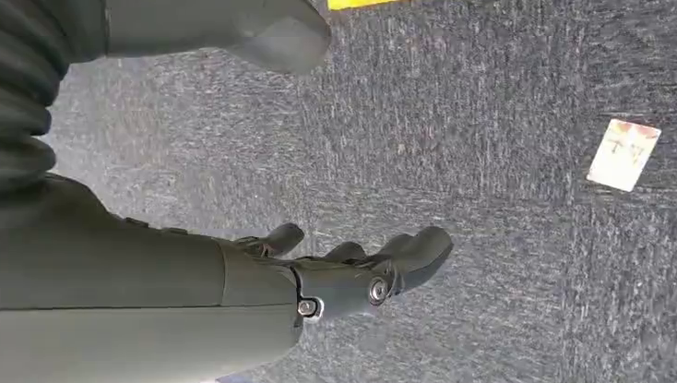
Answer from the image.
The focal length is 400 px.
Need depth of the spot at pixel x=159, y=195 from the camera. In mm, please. ~1277 mm
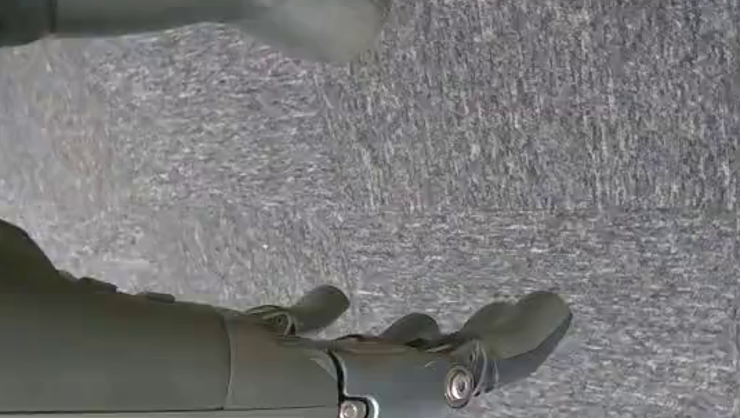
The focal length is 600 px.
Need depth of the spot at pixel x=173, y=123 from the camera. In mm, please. ~1044 mm
